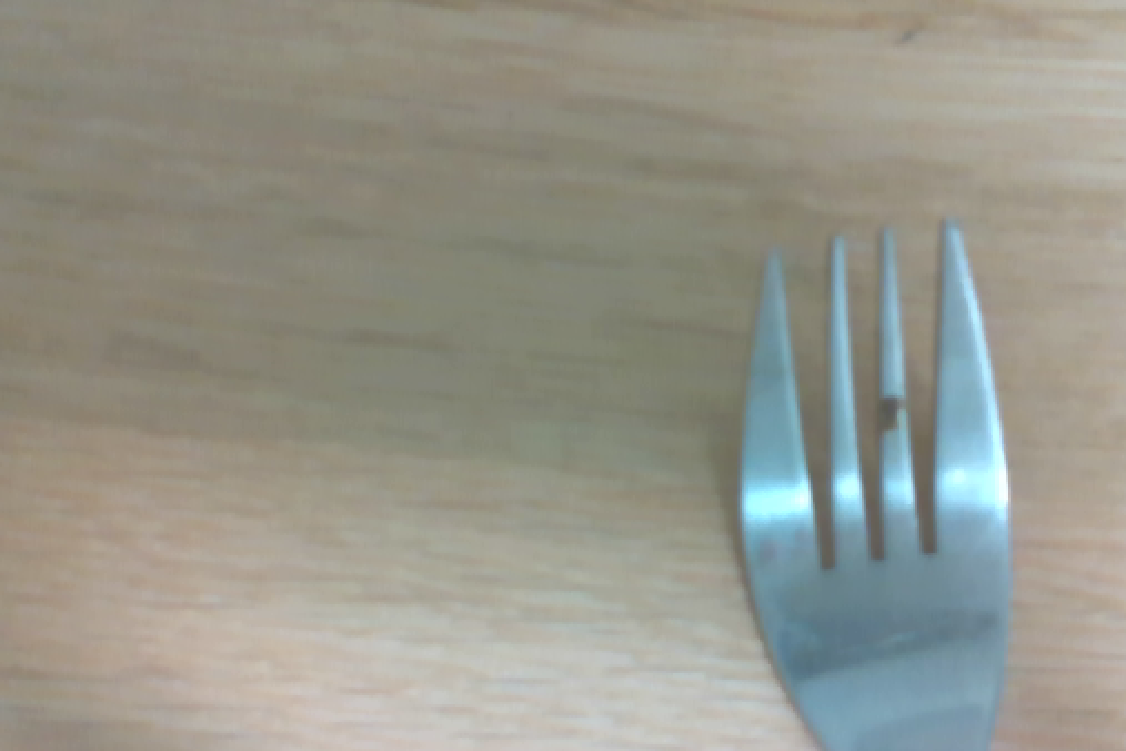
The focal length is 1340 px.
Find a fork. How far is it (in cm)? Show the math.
Location: (887, 649)
Edges: (761, 623), (1007, 615)
Span in pixels = √((1007 − 761)² + (623 − 615)²) = 246 px
True span ≈ 2.6 cm
Distance = focal length × true span ÷ span in pixels = 1340 × 2.6 ÷ 246 = 14.2 cm
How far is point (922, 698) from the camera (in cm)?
14.2
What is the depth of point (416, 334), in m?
0.150
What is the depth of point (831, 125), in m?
0.150
